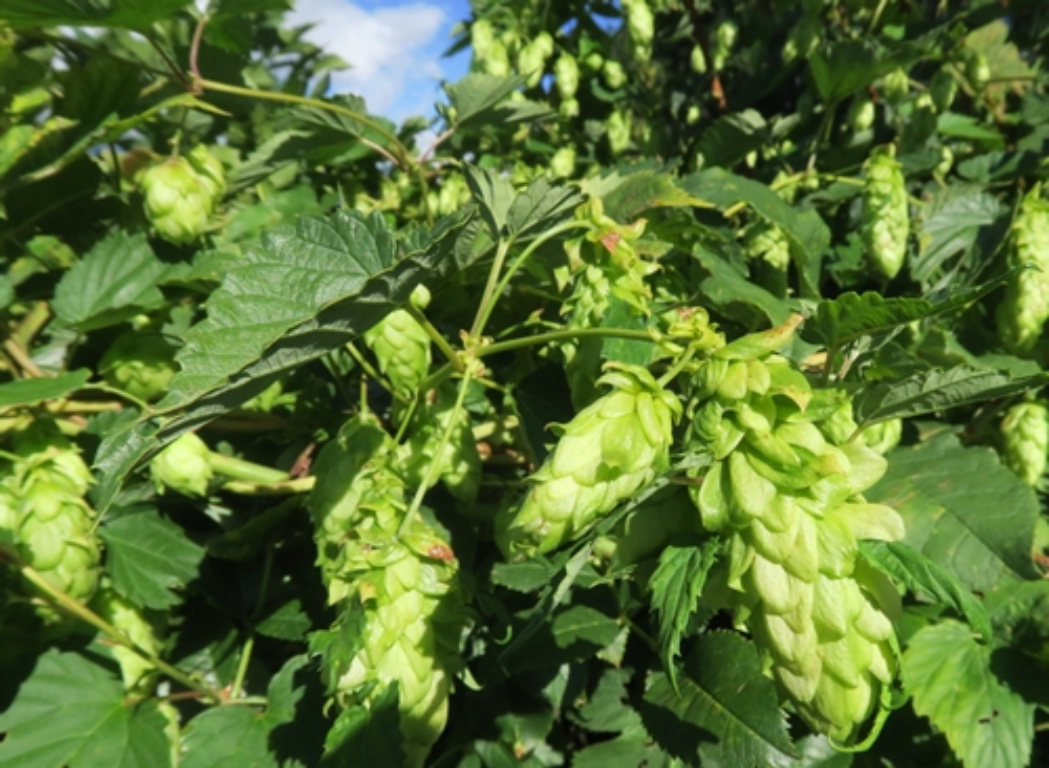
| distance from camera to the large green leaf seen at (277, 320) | 19.8 centimetres |
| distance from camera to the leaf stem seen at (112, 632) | 25.7 centimetres |
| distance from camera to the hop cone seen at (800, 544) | 15.9 centimetres |
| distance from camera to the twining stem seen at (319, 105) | 27.4 centimetres |
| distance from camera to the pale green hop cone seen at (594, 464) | 17.0 centimetres |
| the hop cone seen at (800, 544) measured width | 2.8 centimetres |
